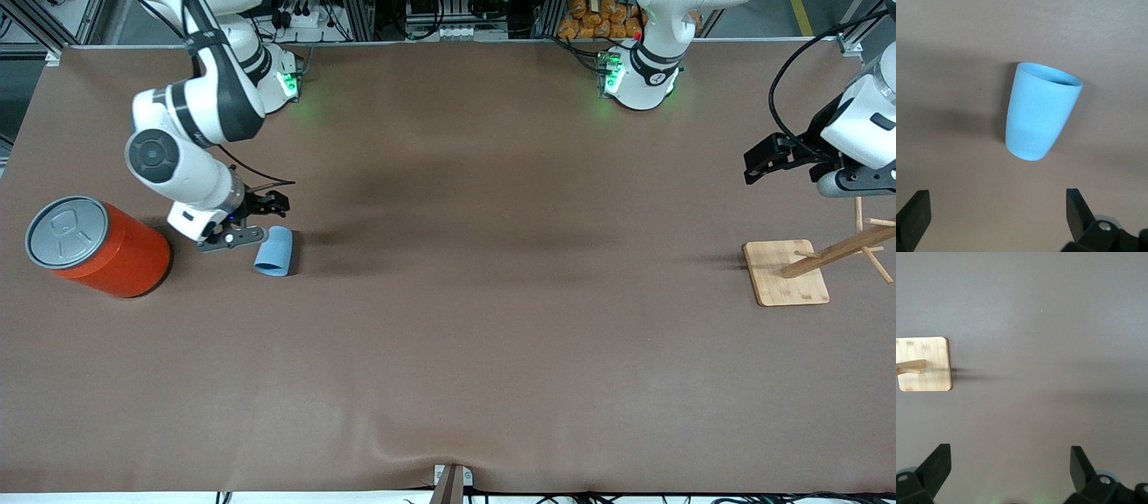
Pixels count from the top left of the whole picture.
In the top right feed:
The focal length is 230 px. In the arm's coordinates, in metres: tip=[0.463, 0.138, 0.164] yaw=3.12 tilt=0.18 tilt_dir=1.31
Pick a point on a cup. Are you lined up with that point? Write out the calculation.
Cup: pixel (1041, 112)
Going straight down, the gripper lands at: (1007, 133)
Offset right in the image ≈ 0.037 m
Offset up in the image ≈ 0.032 m
Image right, in the arm's axes = (cos(yaw), sin(yaw)) = (cos(3.12), sin(3.12)) = (-1.000, 0.022)
Image up, in the arm's axes = (-sin(yaw), cos(yaw)) = (-0.022, -1.000)
Move = offset right × image right + offset up × image up = 0.037 × (-1.000, 0.022) + 0.032 × (-0.022, -1.000) = (-0.038, -0.031) m
Goal = tip + move = (0.463, 0.138) + (-0.038, -0.031) = (0.425, 0.107) m
Length of the move = √((-0.038)² + (-0.031)²) = 0.049 m
Lined up (within 0.02 m)? 0.049 ≥ 0.02, so no
